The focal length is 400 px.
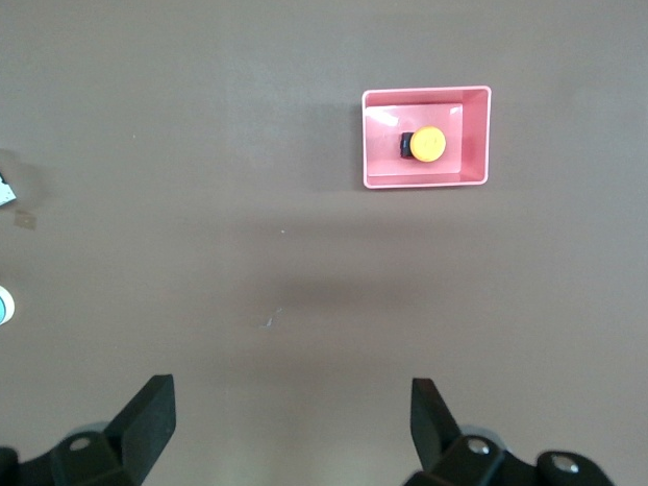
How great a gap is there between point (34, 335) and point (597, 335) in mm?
821

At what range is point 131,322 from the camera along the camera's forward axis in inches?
22.80

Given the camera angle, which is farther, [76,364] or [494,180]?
[76,364]

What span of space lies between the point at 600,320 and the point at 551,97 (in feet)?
1.066

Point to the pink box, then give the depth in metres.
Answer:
[477, 136], 0.485 metres

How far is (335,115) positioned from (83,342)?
0.486 m

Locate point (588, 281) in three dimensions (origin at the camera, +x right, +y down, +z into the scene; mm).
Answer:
(374, 54, 567)

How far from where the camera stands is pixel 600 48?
0.504 metres

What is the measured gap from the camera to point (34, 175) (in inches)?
21.09

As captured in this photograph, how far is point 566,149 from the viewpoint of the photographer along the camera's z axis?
53.0 centimetres

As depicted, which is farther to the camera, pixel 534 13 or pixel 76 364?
pixel 76 364

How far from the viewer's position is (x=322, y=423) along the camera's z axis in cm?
61.3

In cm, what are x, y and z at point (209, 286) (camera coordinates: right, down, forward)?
(-16.1, 6.1, 56.8)

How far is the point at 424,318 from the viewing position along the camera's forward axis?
0.578 m

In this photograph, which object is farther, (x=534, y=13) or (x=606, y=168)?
(x=606, y=168)

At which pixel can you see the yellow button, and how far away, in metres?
(428, 144), 0.449 metres

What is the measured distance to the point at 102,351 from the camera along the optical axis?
1.931ft

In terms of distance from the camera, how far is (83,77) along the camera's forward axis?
51.0 cm

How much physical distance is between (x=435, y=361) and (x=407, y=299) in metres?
0.106
